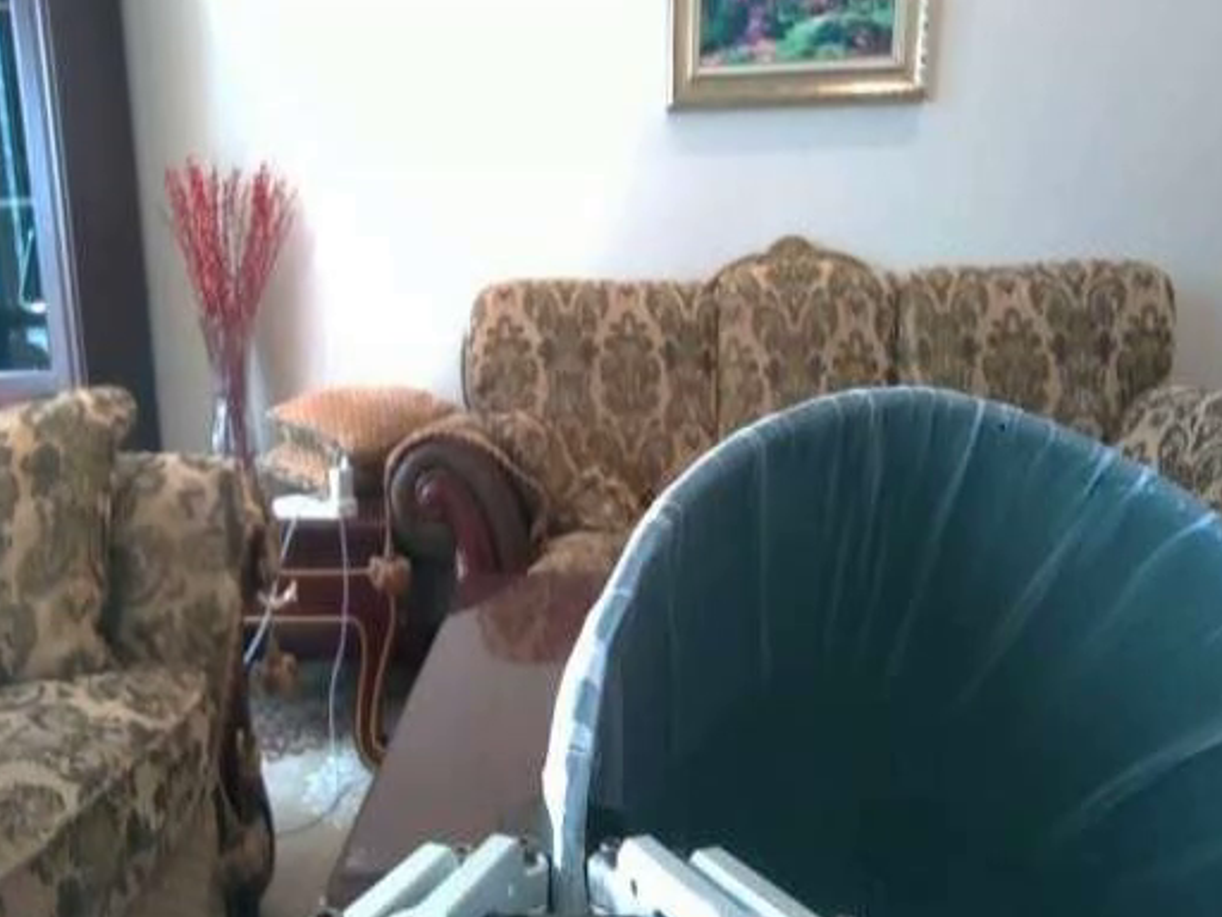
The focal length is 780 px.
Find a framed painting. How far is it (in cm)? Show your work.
Pixel: (750, 46)
Opposite edges: (674, 47), (927, 47)
Size in the image = 927 − 674 = 253 px
Physical size ≈ 78.9 cm
Depth = focal length × physical size ÷ size in the image = 780 × 78.9 ÷ 253 = 243.2 cm
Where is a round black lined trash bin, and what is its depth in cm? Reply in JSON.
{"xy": [920, 655], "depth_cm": 26.0}
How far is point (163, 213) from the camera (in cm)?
265.3
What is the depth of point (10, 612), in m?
1.15
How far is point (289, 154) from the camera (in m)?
2.60
